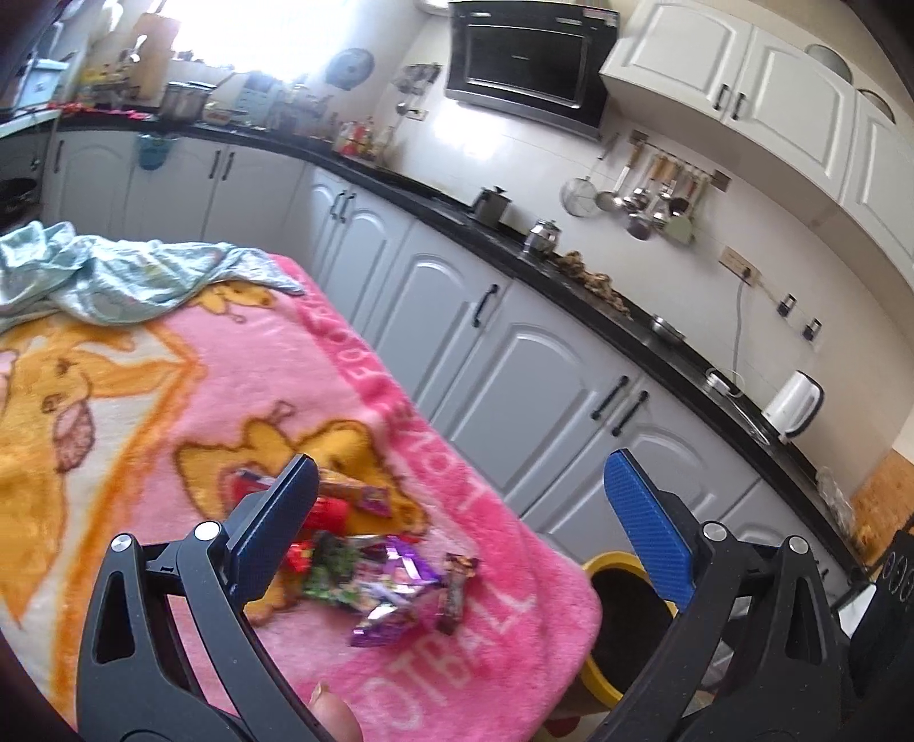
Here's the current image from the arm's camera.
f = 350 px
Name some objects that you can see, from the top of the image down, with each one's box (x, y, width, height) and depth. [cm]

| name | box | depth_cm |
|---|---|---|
| metal ladle | [596, 142, 48, 70] | 116.8 |
| metal ladle | [651, 161, 31, 70] | 102.7 |
| silver metal kettle | [524, 220, 37, 37] | 110.9 |
| brown candy bar | [319, 467, 73, 51] | 27.9 |
| purple candy wrapper | [304, 534, 140, 113] | 20.5 |
| red candy wrapper | [286, 542, 27, 32] | 20.4 |
| brown candy bar | [436, 553, 43, 82] | 26.3 |

